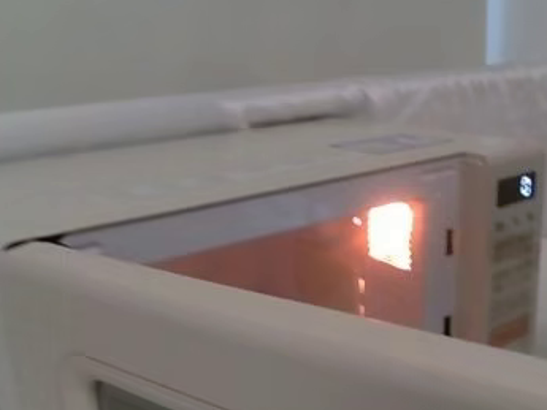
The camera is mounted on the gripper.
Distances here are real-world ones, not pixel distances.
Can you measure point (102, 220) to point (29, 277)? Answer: About 5.2 centimeters.
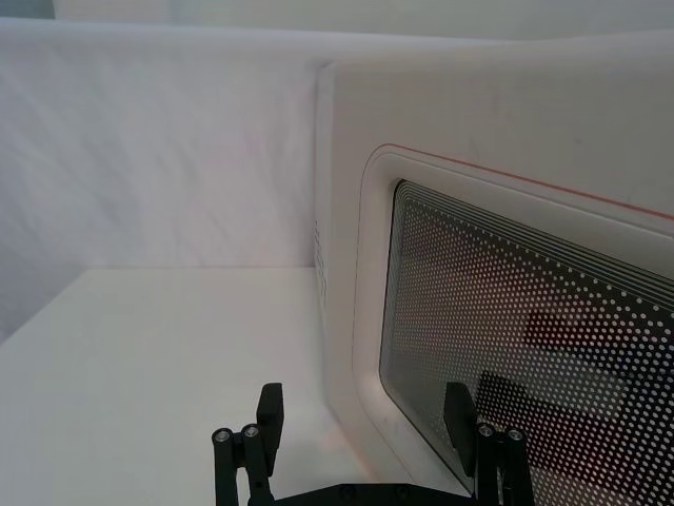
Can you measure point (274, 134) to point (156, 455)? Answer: About 36.3 centimeters.
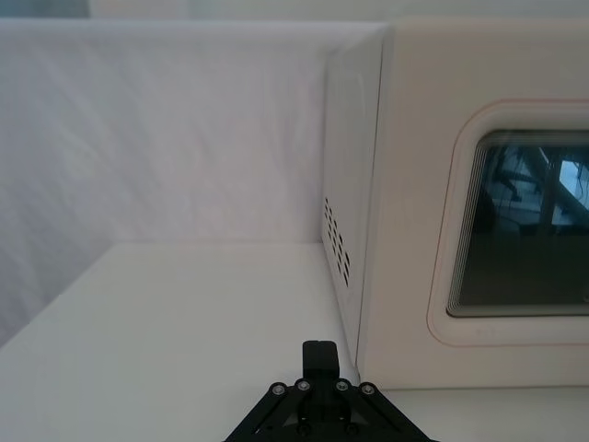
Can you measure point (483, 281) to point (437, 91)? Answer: About 12.5 centimeters.
